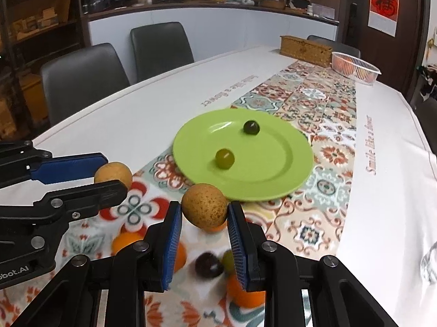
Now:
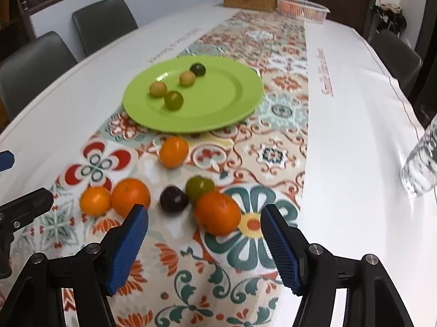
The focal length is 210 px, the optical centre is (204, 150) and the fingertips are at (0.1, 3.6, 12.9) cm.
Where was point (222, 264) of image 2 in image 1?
out of view
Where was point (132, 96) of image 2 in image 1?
[183, 141]
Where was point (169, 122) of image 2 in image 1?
[217, 182]
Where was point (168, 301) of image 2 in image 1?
out of view
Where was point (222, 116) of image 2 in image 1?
[270, 187]
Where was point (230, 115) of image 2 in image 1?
[277, 187]
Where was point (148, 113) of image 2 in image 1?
[196, 165]
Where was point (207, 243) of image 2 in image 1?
[231, 311]
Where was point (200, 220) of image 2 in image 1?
[229, 291]
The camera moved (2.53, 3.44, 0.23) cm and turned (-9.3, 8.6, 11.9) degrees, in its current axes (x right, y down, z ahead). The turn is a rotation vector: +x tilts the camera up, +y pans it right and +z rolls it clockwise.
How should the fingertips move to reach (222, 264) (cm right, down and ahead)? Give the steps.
In image 1: out of view, so can't triangulate
Depth by eye: about 16.3 cm
Right of the camera: about 1.5 cm
Down from the camera: about 10.0 cm
From the fingertips = (right, down, depth) - fingertips = (1.5, 10.0, 16.3) - (0.1, 3.6, 12.9) = (1.4, 6.4, 3.4) cm
Between the fingers? no
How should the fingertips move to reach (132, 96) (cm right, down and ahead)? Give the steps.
In image 1: (183, 141)
Lens distortion: too large to triangulate
Depth by eye: about 31.2 cm
Right of the camera: about -11.5 cm
Down from the camera: about -8.6 cm
From the fingertips = (right, down, depth) - fingertips = (-11.5, -8.6, 31.2) - (0.1, 3.6, 12.9) = (-11.6, -12.2, 18.3) cm
Between the fingers? no
